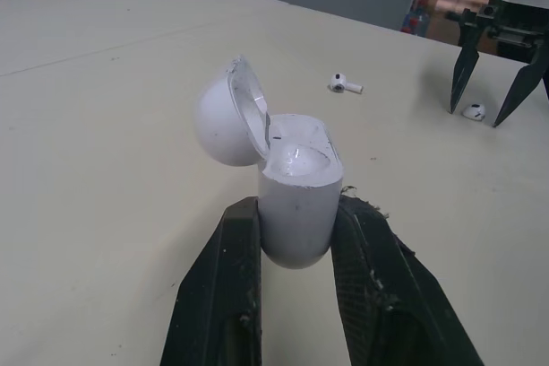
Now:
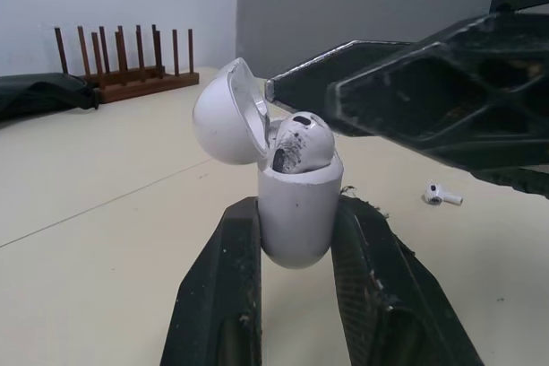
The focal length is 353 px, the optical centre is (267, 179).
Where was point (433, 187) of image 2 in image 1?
[338, 76]
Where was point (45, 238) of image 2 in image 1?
out of view
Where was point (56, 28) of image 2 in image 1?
out of view
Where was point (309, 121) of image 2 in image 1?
moved
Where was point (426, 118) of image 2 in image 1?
moved
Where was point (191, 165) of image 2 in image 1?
[101, 50]
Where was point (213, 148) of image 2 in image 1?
on the gripper
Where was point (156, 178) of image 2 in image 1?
[61, 59]
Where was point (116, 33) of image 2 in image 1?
out of view
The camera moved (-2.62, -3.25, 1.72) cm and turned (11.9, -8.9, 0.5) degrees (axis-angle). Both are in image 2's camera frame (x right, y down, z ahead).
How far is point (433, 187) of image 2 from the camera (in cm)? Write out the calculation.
In image 1: (338, 76)
Lens distortion: small
Without the rotation = (338, 76) rotated by (-11.9, 8.9, -0.5) degrees = (393, 149)
Shift in x = 393 - 433 = -40 px
Pixels from centre = 393 - 267 = 126 px
Depth = (focal length · move right - pixels from centre · move ahead) / shift = (353 · (-2.62) - 126 · 1.72) / (-40) = (-924.86 - 216.72) / (-40) = -1141.58 / (-40) = 28.5 cm
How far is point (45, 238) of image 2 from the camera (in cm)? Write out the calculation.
In image 1: out of view, so can't triangulate
Estimated depth ≈ 22.7 cm
